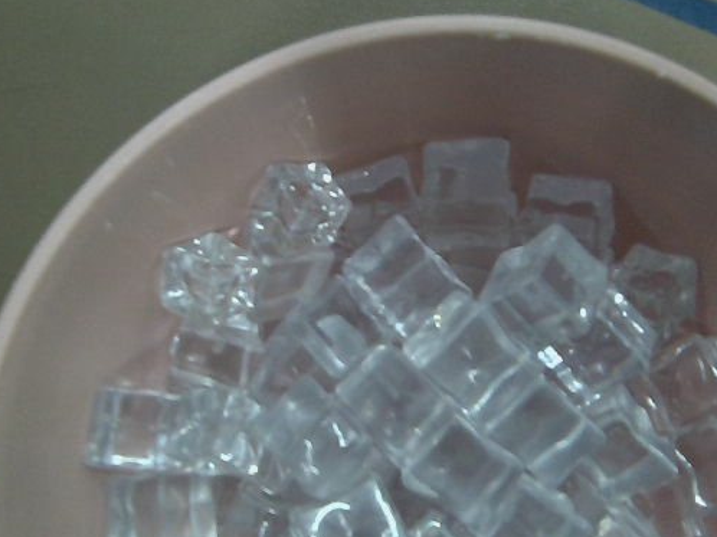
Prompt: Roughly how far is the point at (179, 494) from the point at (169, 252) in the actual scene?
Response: 64 mm

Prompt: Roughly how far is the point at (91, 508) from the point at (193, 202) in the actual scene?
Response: 83 mm

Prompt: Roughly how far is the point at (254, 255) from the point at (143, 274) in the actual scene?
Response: 29 mm

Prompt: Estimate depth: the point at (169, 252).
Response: 168 mm

